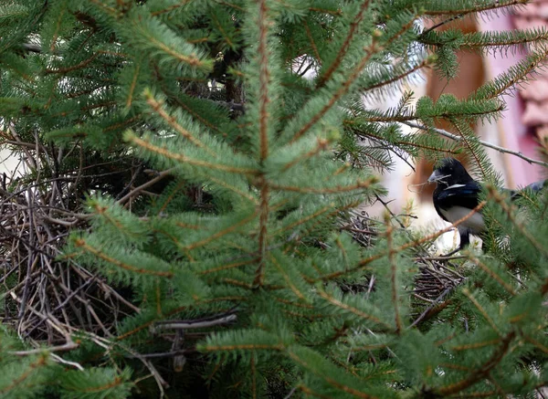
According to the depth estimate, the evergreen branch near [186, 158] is 1.2 m from the camera.
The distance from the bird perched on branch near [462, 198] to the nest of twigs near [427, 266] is 0.4 m.
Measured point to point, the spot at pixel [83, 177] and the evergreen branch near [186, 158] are 0.4 m apart.
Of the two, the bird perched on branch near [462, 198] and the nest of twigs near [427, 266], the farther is the bird perched on branch.
